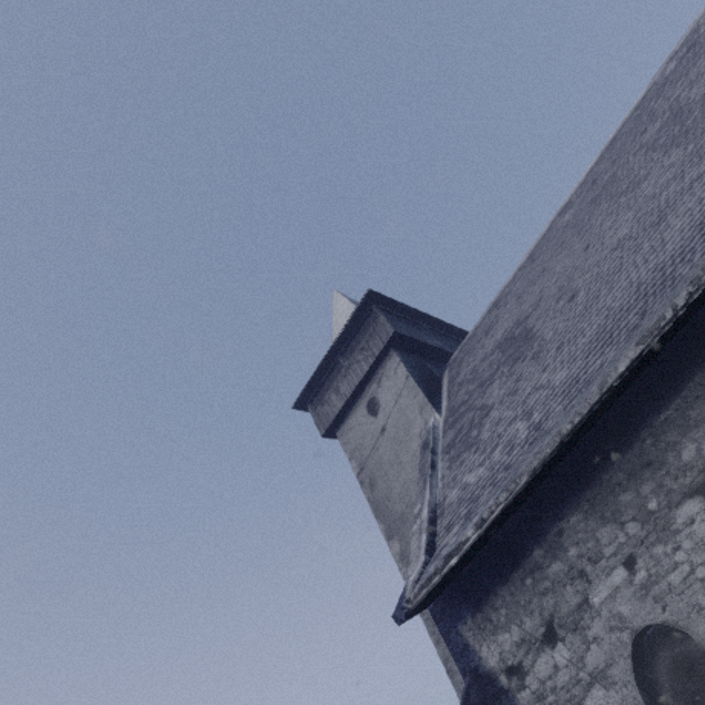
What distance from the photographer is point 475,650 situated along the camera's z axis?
6216 millimetres

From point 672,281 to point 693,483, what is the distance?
227cm

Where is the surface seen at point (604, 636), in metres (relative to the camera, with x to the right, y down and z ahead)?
(2.71, 3.03, 5.01)

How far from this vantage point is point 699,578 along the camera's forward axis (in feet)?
14.6

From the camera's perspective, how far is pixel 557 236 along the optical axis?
10.5m

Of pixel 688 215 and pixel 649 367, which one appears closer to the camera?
pixel 649 367

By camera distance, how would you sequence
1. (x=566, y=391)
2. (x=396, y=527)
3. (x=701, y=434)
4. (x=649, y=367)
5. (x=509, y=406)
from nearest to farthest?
(x=701, y=434) → (x=649, y=367) → (x=566, y=391) → (x=509, y=406) → (x=396, y=527)

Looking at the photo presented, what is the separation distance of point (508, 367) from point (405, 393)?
3677 mm

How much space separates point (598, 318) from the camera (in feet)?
21.5

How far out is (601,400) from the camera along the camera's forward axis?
500 centimetres

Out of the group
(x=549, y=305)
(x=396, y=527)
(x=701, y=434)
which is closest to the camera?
(x=701, y=434)

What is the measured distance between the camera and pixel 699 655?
179 inches

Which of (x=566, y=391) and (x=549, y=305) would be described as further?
(x=549, y=305)

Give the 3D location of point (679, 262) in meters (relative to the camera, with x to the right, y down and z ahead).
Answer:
(3.89, -1.06, 5.39)

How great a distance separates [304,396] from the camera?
49.3ft

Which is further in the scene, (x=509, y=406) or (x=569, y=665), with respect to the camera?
(x=509, y=406)

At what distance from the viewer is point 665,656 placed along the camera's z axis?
478cm

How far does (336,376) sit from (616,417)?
9.65 metres

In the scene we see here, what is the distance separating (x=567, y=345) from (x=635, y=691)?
13.8 ft

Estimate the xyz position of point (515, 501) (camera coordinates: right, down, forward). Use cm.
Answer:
(200, 180, 575)

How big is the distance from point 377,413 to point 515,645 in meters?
7.37

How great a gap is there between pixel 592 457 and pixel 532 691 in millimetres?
2771

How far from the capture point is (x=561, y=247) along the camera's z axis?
9827 mm
